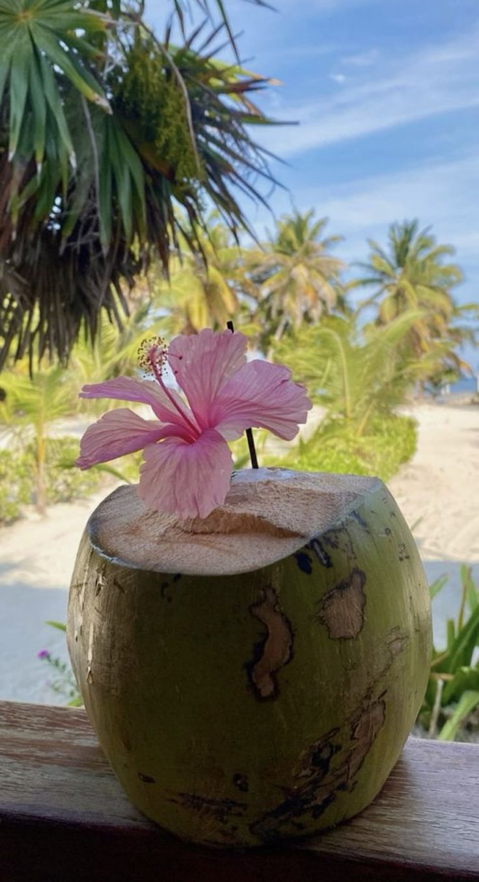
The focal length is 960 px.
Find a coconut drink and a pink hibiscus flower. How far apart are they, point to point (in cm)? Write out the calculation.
Coconut drink: pixel (243, 614), depth: about 37.9 cm
Pink hibiscus flower: pixel (195, 423), depth: about 43.4 cm
Difference in the image plane: about 7.9 cm
Depth difference = 43.4 - 37.9 = 5.5 cm
Straight-line distance = sqrt(difference in the image plane^2 + depth difference^2) = sqrt(7.9^2 + 5.5^2) = 9.6 cm
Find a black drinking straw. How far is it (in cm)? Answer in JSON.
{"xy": [248, 431], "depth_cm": 46.4}
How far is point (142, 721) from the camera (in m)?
0.40
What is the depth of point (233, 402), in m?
0.42
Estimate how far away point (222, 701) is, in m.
0.38
